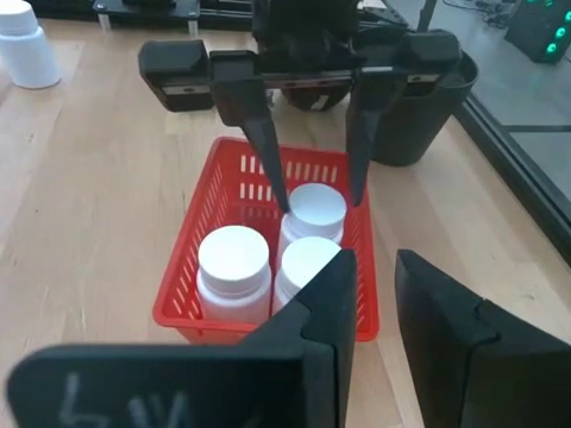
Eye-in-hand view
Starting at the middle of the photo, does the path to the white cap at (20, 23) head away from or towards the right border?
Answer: away from
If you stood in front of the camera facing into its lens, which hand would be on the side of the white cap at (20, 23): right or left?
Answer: right
